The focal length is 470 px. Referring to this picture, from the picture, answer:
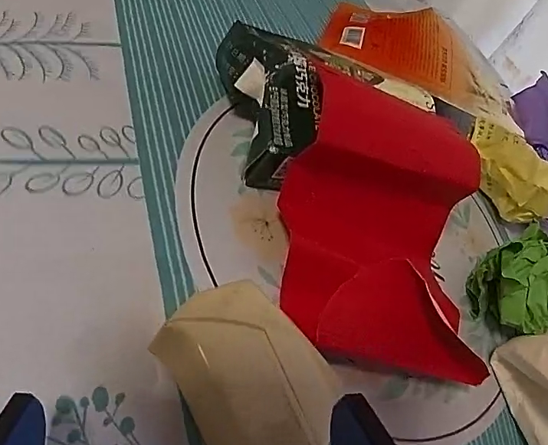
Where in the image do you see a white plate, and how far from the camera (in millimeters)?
(211, 222), 165 millimeters

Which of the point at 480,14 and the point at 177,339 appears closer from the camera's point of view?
the point at 177,339

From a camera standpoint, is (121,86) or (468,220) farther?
(468,220)

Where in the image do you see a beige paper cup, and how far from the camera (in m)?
(246, 383), 0.115 m

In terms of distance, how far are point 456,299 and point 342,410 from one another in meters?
0.12

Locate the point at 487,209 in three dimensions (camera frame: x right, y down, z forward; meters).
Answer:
(0.126, -0.011, 0.260)

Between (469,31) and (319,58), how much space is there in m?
0.53

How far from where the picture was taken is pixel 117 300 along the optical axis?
0.13 meters

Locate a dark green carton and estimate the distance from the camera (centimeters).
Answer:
(269, 107), 16.7 centimeters

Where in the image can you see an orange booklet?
(399, 46)

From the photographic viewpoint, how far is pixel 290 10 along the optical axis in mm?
290

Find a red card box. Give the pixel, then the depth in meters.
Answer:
[369,237], 0.182 meters

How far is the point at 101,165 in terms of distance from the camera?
0.522ft

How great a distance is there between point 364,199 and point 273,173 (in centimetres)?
3.5

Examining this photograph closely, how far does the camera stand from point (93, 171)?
0.16 meters

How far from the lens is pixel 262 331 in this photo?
123 millimetres

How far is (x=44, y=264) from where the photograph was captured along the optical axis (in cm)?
13.0

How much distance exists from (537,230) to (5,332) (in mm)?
228

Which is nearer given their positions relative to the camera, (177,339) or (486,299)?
(177,339)

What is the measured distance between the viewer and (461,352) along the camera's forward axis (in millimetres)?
154

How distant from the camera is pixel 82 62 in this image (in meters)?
0.18

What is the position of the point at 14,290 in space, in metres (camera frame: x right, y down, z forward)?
(-0.074, 0.019, 0.121)
